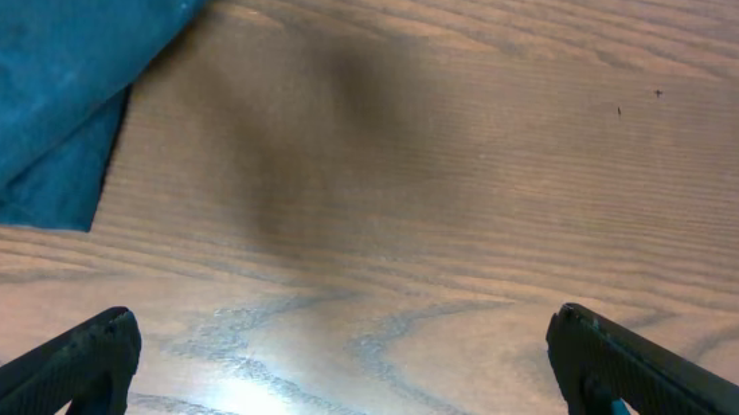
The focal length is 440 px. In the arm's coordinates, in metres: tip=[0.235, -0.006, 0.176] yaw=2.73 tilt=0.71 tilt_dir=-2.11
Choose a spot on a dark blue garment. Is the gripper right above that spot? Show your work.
Dark blue garment: at (51, 10)
Spot straight below the gripper: (311, 300)
Offset right in the picture: about -0.145 m
Offset up in the picture: about 0.149 m
Picture right, in the arm's axes = (cos(yaw), sin(yaw)) = (cos(2.73), sin(2.73)) = (-0.916, 0.400)
Picture up, in the arm's axes = (-sin(yaw), cos(yaw)) = (-0.400, -0.916)
Move = offset right * picture right + offset up * picture up = -0.145 * (-0.916, 0.400) + 0.149 * (-0.400, -0.916) = (0.073, -0.194) m
Target = tip + move = (0.235, -0.006) + (0.073, -0.194) = (0.308, -0.200) m
Distance to move = sqrt(0.073^2 + (-0.194)^2) = 0.207 m
Lined up (within 0.02 m)? 0.207 >= 0.02, so no
